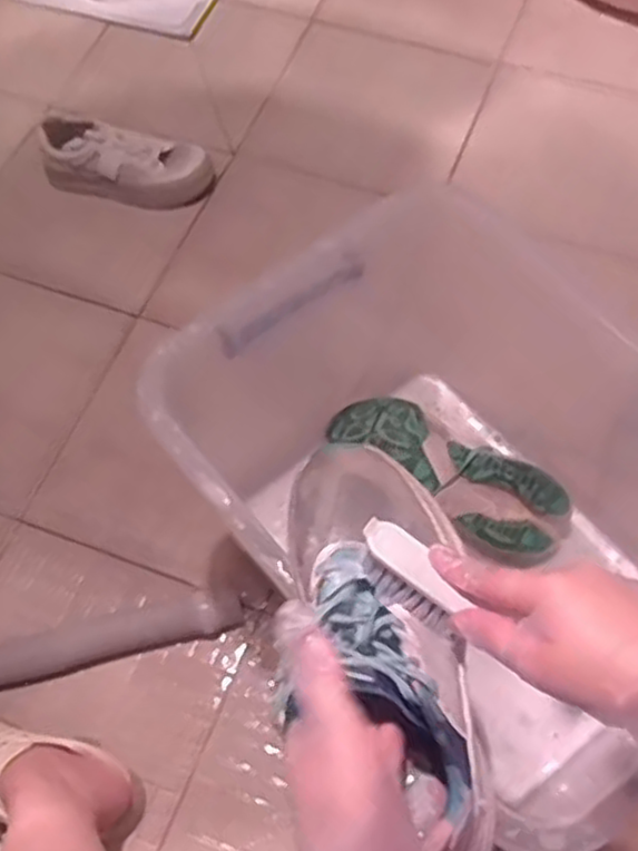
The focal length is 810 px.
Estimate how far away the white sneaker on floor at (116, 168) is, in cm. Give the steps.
Endpoints: (38, 142), (213, 183)
Real span: about 23.9 cm
Span in pixels = sqrt((213 - 38)^2 + (183 - 142)^2) = 180 px
Depth = focal length * real span / span in pixels = 810 * 23.9 / 180 = 107.5 cm
